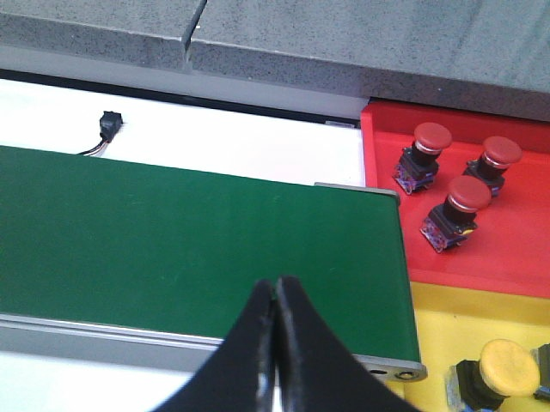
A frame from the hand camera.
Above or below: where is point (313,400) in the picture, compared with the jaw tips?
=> Point (313,400) appears below the jaw tips in the picture.
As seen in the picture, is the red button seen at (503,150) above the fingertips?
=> Yes.
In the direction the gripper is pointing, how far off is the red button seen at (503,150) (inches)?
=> Looks like 12.4 inches.
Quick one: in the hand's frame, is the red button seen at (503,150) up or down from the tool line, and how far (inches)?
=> The gripper should go 1.4 inches down.
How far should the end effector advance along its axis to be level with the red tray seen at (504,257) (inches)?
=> 11.2 inches more.
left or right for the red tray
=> right
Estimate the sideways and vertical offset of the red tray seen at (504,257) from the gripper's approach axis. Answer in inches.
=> It's 9.0 inches right and 5.4 inches down.
